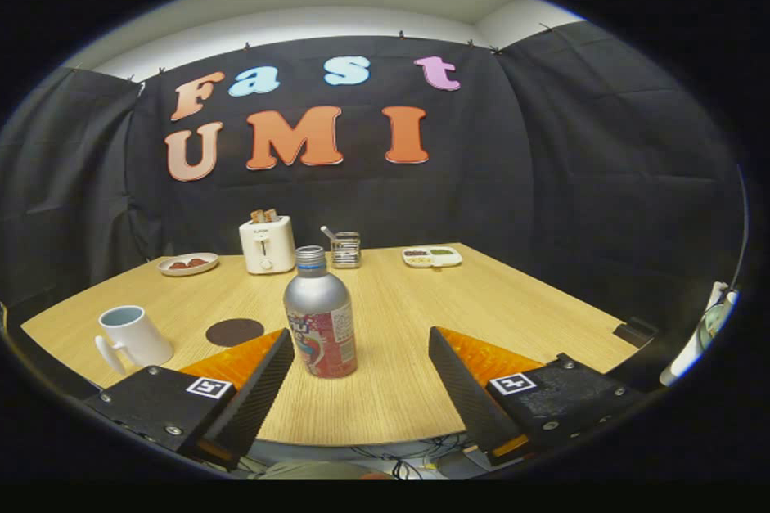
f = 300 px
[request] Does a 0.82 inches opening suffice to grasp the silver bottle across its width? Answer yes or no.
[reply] No.
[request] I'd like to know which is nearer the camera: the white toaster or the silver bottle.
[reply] silver bottle
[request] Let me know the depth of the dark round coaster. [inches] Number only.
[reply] 12.1
